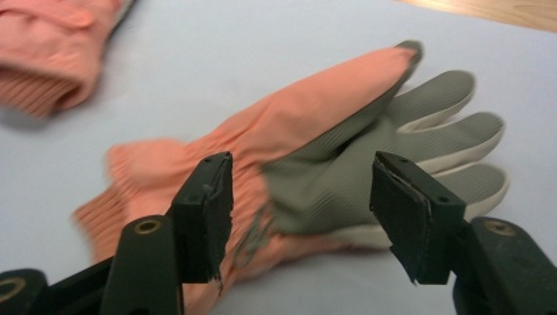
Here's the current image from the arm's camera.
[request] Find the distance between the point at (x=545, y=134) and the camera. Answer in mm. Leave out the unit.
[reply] 199
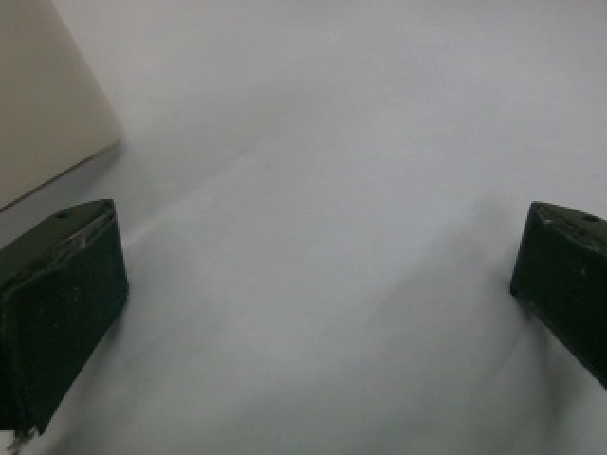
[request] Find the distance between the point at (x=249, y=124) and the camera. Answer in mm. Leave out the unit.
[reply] 113
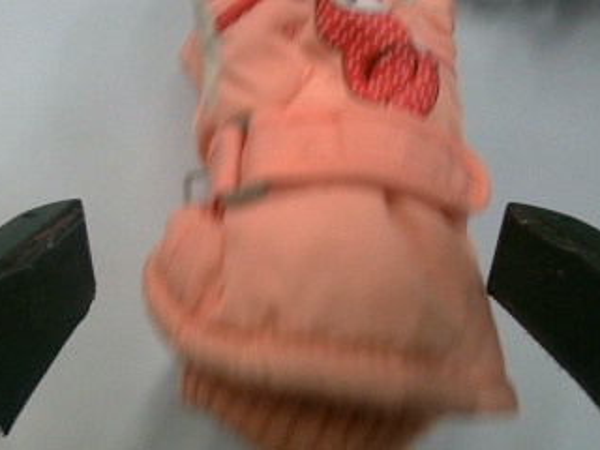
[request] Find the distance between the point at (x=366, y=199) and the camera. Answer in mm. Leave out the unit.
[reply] 97
